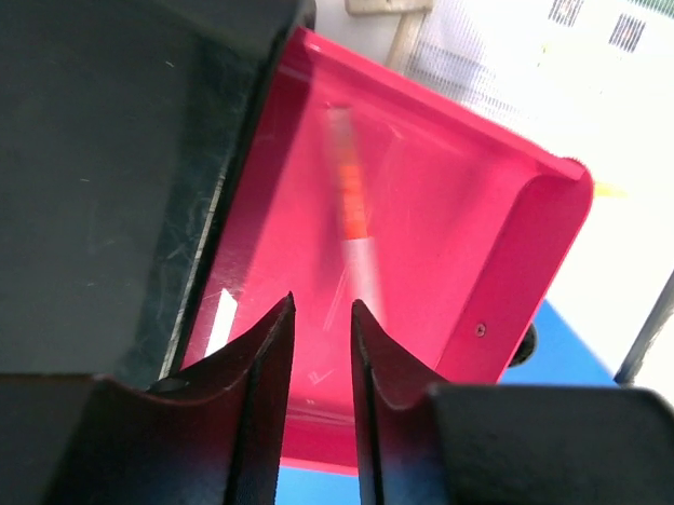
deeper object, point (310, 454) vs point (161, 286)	point (310, 454)
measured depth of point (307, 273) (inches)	7.7
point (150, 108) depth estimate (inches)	4.8
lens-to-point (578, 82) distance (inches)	11.2
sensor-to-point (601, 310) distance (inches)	12.9
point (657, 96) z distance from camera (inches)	11.3
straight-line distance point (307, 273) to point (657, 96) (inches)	10.8
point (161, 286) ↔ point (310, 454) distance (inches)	4.5
